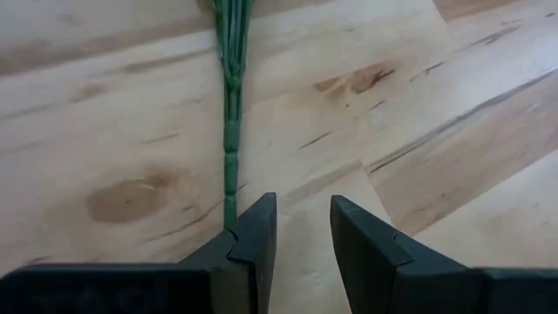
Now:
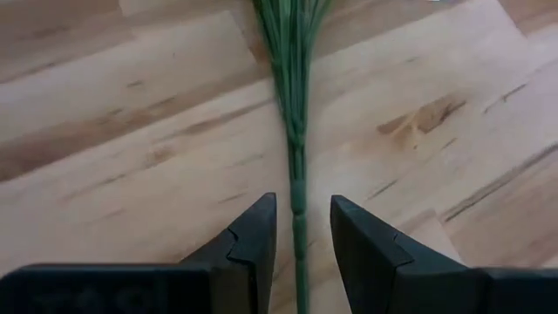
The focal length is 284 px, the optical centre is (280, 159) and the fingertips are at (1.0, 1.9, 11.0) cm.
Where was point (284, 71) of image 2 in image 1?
[224, 15]
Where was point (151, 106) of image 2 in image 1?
[85, 42]
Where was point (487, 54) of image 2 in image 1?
[414, 32]
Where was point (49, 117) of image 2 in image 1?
out of view
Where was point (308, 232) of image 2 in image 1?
[241, 172]
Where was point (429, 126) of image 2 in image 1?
[361, 88]
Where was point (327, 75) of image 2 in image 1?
[268, 33]
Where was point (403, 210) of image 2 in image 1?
[332, 160]
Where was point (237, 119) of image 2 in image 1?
[176, 65]
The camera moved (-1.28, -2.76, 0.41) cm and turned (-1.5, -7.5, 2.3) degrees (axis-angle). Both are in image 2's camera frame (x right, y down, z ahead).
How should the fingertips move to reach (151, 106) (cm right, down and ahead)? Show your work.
Match in image 1: (85, 42)
Lens distortion: small
Without the rotation = (85, 42) rotated by (1.5, 7.5, -2.3) degrees = (130, 49)
Shift in y = 49 - 106 = -57 px
Pixels from centre = 49 - 159 = -110 px
Depth = (focal length * move down - pixels from centre * move ahead) / shift = (284 * (-2.76) - (-110) * 0.41) / (-57) = (-783.84 - (-45.1)) / (-57) = -738.74 / (-57) = 13.0 cm
Right of the camera = (x - centre x) * depth / focal length = (151 - 280) * 13.0 / 284 = -5.9 cm
Down from the camera = (y - centre y) * depth / focal length = (106 - 159) * 13.0 / 284 = -2.4 cm
From the fingertips = (right, down, depth) - fingertips = (-5.9, -2.4, 13.0) - (1.0, 1.9, 11.0) = (-6.9, -4.3, 2.0) cm
Between the fingers? no
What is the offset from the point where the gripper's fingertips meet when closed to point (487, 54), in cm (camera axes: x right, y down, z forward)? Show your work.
Match in image 1: (414, 32)
Lens distortion: small
Without the rotation = (414, 32) rotated by (1.5, 7.5, -2.3) degrees = (459, 6)
Shift in y = 6 - 54 = -48 px
Pixels from centre = 6 - 159 = -153 px
Depth = (focal length * move down - pixels from centre * move ahead) / shift = (284 * (-2.76) - (-153) * 0.41) / (-48) = (-783.84 - (-62.73)) / (-48) = -721.11 / (-48) = 15.0 cm
Right of the camera: about 11.1 cm
Down from the camera: about -5.6 cm
From the fingertips = (right, down, depth) - fingertips = (11.1, -5.6, 15.0) - (1.0, 1.9, 11.0) = (10.1, -7.5, 4.0) cm
Between the fingers? no
